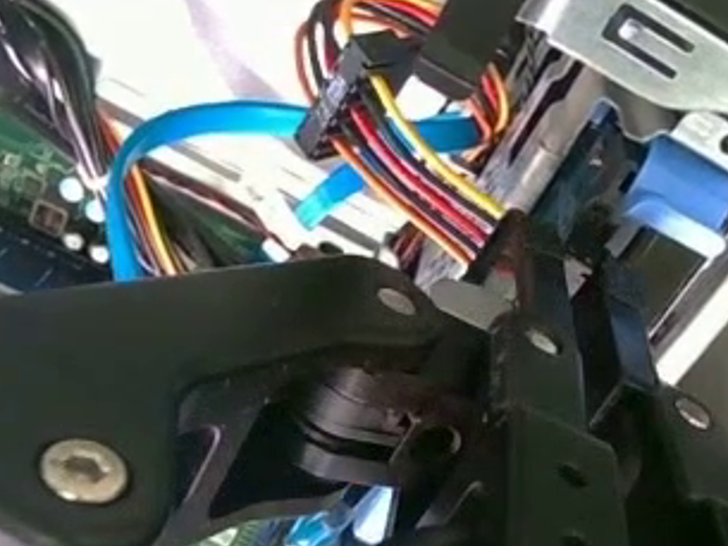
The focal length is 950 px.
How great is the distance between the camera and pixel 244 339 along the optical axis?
9.4 centimetres

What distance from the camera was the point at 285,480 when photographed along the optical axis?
11.2 centimetres

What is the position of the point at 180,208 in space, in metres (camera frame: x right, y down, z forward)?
(-0.050, -0.018, 0.275)

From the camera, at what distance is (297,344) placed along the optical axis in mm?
97

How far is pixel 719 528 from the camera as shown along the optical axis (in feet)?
0.301

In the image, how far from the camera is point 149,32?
31.6 cm

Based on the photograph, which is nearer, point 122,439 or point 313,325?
point 122,439

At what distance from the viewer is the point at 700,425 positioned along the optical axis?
4.71 inches

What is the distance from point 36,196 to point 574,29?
0.245 meters

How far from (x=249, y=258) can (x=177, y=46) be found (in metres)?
0.079

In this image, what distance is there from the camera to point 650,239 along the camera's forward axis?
154 millimetres

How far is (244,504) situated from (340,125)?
0.235 ft

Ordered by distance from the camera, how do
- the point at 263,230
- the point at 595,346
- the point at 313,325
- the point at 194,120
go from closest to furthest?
the point at 313,325
the point at 595,346
the point at 194,120
the point at 263,230

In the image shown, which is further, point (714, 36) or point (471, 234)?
point (471, 234)

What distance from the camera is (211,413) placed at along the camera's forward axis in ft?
0.297

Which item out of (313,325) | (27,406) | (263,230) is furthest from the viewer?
(263,230)

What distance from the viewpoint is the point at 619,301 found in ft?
0.468

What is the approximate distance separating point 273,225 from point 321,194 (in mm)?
18

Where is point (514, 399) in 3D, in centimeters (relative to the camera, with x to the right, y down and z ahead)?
(1.7, 1.4, 10.4)

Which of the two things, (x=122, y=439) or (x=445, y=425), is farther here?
(x=445, y=425)

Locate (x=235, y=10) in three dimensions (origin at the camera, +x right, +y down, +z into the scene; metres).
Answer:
(-0.039, -0.081, 0.308)

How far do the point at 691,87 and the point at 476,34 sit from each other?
30mm

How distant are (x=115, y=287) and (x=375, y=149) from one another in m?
0.075
